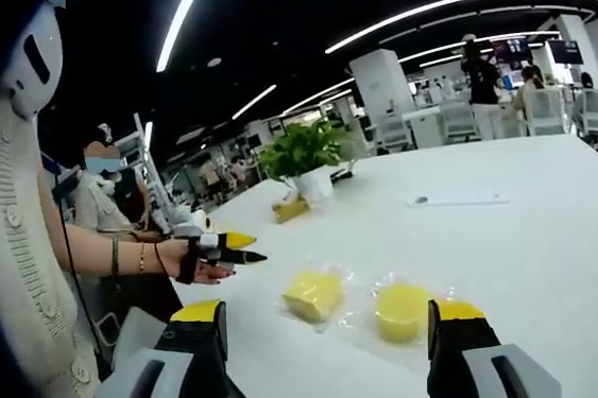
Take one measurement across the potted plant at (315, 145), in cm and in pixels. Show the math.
Real size ≈ 28.7 cm
Endpoints: (292, 180), (331, 121)
Size in the image = √((331 - 292)² + (180 - 121)²) = 71 px
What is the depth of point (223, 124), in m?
5.154
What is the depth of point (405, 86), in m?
5.031
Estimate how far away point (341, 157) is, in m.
0.895
